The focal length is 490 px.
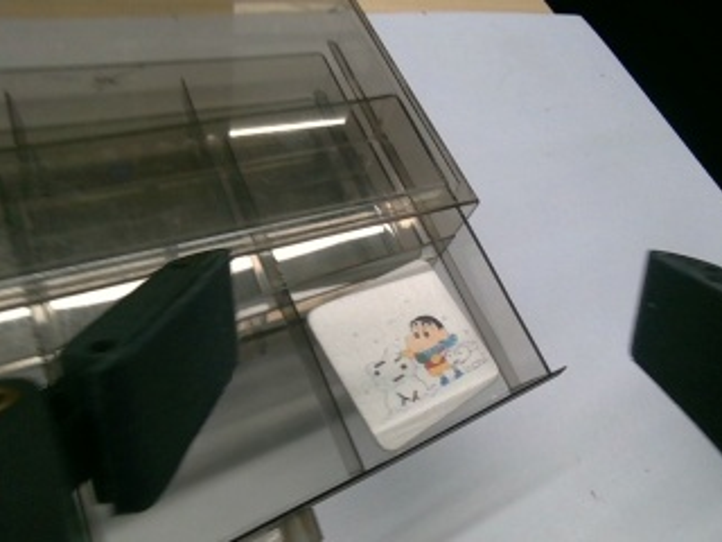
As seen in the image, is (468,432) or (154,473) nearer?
(154,473)

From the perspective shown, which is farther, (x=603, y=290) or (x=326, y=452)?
(x=603, y=290)

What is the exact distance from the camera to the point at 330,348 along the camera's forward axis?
17.6 centimetres

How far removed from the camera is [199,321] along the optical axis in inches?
3.28

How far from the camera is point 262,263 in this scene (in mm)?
171

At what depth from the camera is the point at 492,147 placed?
0.357 m

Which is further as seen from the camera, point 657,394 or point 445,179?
point 657,394

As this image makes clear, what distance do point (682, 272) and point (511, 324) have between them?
10.2cm

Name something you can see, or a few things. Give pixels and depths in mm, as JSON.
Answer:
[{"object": "cartoon-printed white card", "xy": [404, 364], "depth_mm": 179}]

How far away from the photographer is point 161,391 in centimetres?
7.3

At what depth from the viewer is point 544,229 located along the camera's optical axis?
0.332 metres

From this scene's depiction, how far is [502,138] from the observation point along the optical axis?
36.6cm

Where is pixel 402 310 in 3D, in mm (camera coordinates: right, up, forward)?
(16, -15, 189)

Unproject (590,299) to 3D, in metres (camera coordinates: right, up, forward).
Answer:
(0.152, -0.019, 0.312)

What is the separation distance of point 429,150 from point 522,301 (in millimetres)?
143

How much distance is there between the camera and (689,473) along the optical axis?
268 millimetres

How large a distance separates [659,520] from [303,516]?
0.722 ft

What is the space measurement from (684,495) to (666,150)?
29.6 cm
